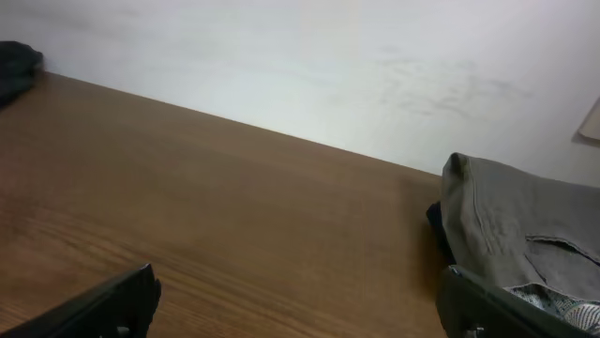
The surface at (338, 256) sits 0.359 m from the camera.
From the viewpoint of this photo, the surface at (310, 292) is 0.307 m away.
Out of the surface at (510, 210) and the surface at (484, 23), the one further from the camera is the surface at (484, 23).
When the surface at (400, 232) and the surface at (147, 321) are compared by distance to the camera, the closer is the surface at (147, 321).
